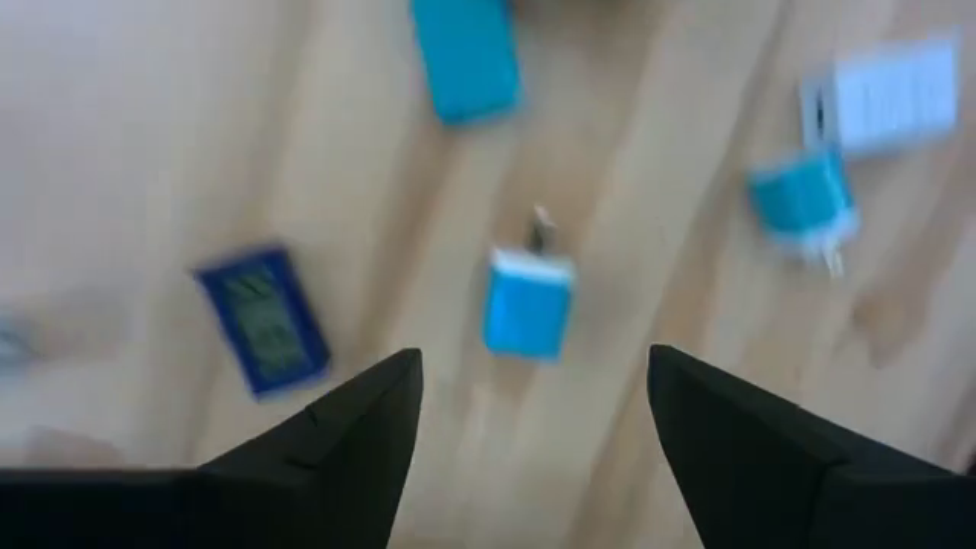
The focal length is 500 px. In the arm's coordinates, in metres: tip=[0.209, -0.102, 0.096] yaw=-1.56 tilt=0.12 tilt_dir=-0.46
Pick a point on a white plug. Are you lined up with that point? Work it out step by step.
White plug: at (879, 105)
Where the gripper would land: (508, 279)
Gap right in the picture ≈ 0.145 m
Gap up in the picture ≈ 0.064 m
Picture right, in the arm's axes = (cos(yaw), sin(yaw)) = (cos(-1.56), sin(-1.56)) = (0.011, -1.000)
Picture up, in the arm's axes = (-sin(yaw), cos(yaw)) = (1.000, 0.011)
Move = gap right × picture right + gap up × picture up = 0.145 × (0.011, -1.000) + 0.064 × (1.000, 0.011) = (0.066, -0.144) m
Target = tip + move = (0.209, -0.102) + (0.066, -0.144) = (0.275, -0.246) m
Distance to move = √(0.066² + (-0.144)²) = 0.158 m
Lined up (within 0.02 m)? 0.158 ≥ 0.02, so no
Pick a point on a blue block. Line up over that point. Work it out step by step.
Blue block: at (529, 284)
Where the gripper would land: (508, 279)
Gap right in the picture ≈ 0.008 m
Gap up in the picture ≈ -0.002 m
Picture right, in the arm's axes = (cos(yaw), sin(yaw)) = (cos(-1.56), sin(-1.56)) = (0.011, -1.000)
Picture up, in the arm's axes = (-sin(yaw), cos(yaw)) = (1.000, 0.011)
Move = gap right × picture right + gap up × picture up = 0.008 × (0.011, -1.000) + (-0.002) × (1.000, 0.011) = (-0.002, -0.008) m
Target = tip + move = (0.209, -0.102) + (-0.002, -0.008) = (0.207, -0.110) m
Distance to move = √((-0.002)² + (-0.008)²) = 0.008 m
Lined up before moving (within 0.02 m)? 0.008 < 0.02, so yes
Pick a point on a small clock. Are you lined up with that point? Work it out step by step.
Small clock: at (269, 325)
Where the gripper would land: (508, 279)
Gap right in the picture ≈ -0.099 m
Gap up in the picture ≈ -0.024 m
Picture right, in the arm's axes = (cos(yaw), sin(yaw)) = (cos(-1.56), sin(-1.56)) = (0.011, -1.000)
Picture up, in the arm's axes = (-sin(yaw), cos(yaw)) = (1.000, 0.011)
Move = gap right × picture right + gap up × picture up = -0.099 × (0.011, -1.000) + (-0.024) × (1.000, 0.011) = (-0.025, 0.099) m
Target = tip + move = (0.209, -0.102) + (-0.025, 0.099) = (0.184, -0.003) m
Distance to move = √((-0.025)² + 0.099²) = 0.102 m
Lined up (within 0.02 m)? 0.102 ≥ 0.02, so no
